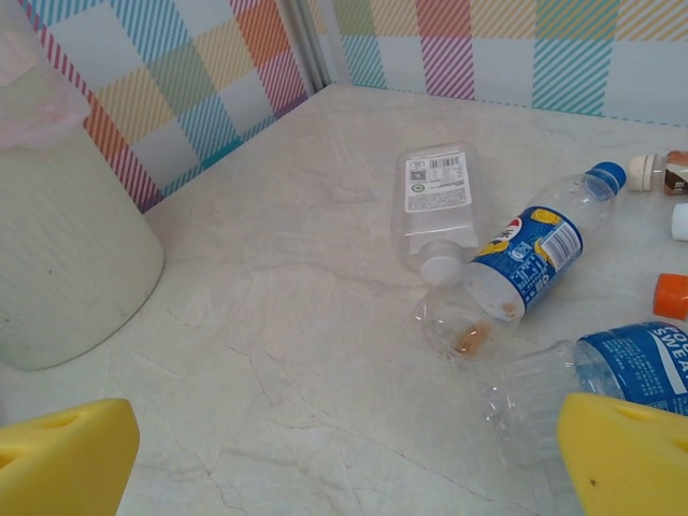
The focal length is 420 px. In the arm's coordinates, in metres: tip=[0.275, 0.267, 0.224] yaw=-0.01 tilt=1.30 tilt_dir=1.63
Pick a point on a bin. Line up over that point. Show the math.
Bin: at (65, 258)
Spot straight below the gripper: below the picture
Gap right in the picture ~ -0.300 m
Gap up in the picture ~ 0.249 m
Picture right, in the arm's axes = (cos(yaw), sin(yaw)) = (cos(-0.01), sin(-0.01)) = (1.000, -0.010)
Picture up, in the arm's axes = (-sin(yaw), cos(yaw)) = (0.010, 1.000)
Move = gap right * picture right + gap up * picture up = -0.300 * (1.000, -0.010) + 0.249 * (0.010, 1.000) = (-0.298, 0.252) m
Target = tip + move = (0.275, 0.267) + (-0.298, 0.252) = (-0.023, 0.519) m
Distance to move = sqrt((-0.298)**2 + 0.252**2) = 0.390 m
Lined up before the move (within 0.02 m)? 0.390 >= 0.02, so no
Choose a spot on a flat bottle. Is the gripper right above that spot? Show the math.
Flat bottle: at (434, 204)
Spot straight below the gripper: below the picture
Gap right in the picture ~ 0.047 m
Gap up in the picture ~ 0.275 m
Picture right, in the arm's axes = (cos(yaw), sin(yaw)) = (cos(-0.01), sin(-0.01)) = (1.000, -0.010)
Picture up, in the arm's axes = (-sin(yaw), cos(yaw)) = (0.010, 1.000)
Move = gap right * picture right + gap up * picture up = 0.047 * (1.000, -0.010) + 0.275 * (0.010, 1.000) = (0.050, 0.275) m
Target = tip + move = (0.275, 0.267) + (0.050, 0.275) = (0.325, 0.542) m
Distance to move = sqrt(0.050**2 + 0.275**2) = 0.280 m
Lined up (within 0.02 m)? 0.280 >= 0.02, so no
